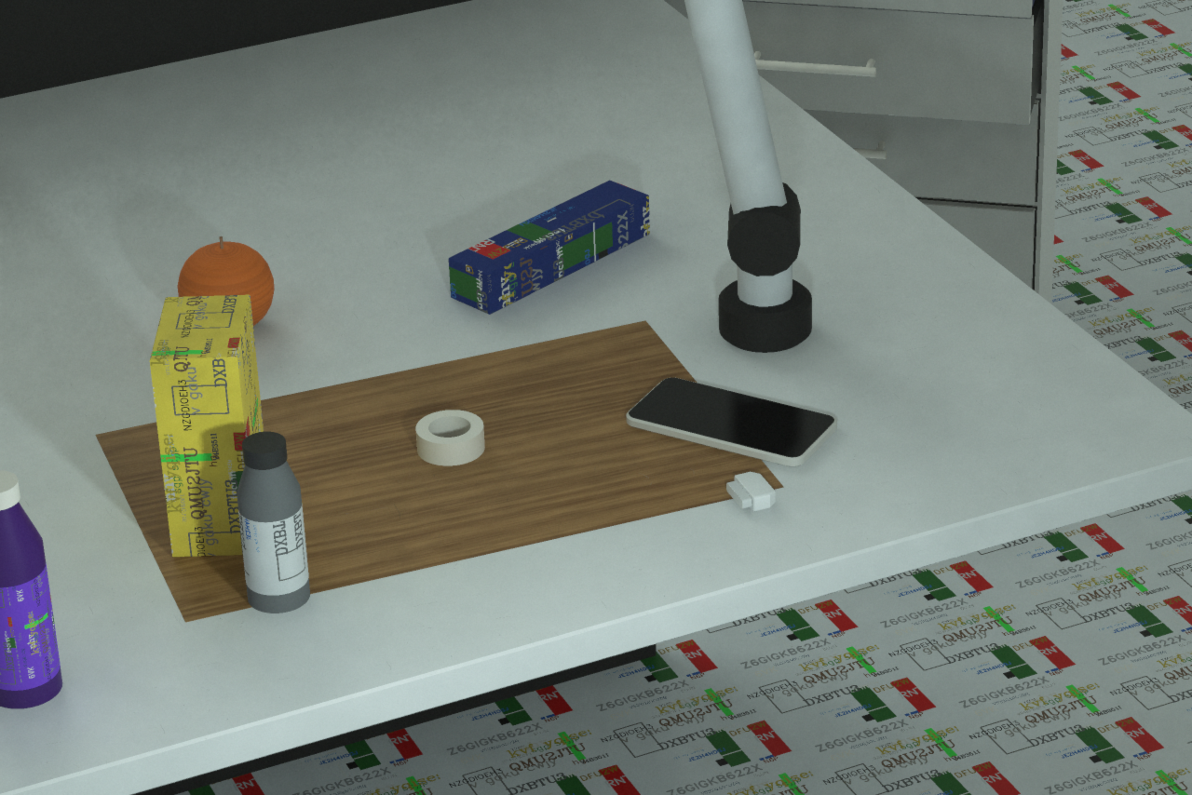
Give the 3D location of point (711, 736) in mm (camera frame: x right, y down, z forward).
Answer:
(126, 369, 3570)

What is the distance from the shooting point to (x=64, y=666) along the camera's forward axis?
224.2 cm

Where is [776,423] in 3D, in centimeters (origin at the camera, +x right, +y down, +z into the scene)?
(13.6, 1.9, 247.8)

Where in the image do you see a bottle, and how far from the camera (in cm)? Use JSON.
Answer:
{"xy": [272, 527], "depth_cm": 225.4}

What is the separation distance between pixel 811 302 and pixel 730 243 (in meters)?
0.10

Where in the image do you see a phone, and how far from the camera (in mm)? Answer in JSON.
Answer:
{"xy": [732, 422], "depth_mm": 2481}

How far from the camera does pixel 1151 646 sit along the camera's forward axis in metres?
3.69

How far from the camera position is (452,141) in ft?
9.69

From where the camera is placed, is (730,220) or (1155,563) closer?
(730,220)

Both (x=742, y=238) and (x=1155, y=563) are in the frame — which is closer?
(x=742, y=238)

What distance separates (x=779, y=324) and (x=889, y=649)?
1.19 metres

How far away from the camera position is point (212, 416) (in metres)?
2.30

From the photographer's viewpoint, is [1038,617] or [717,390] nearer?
[717,390]

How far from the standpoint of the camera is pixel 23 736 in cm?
217.1

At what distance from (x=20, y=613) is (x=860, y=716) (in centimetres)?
159.3

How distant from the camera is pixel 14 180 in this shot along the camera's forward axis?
2916 mm

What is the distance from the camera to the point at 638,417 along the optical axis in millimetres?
2492

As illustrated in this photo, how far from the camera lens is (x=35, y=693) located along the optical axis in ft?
7.21

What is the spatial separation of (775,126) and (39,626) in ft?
3.36
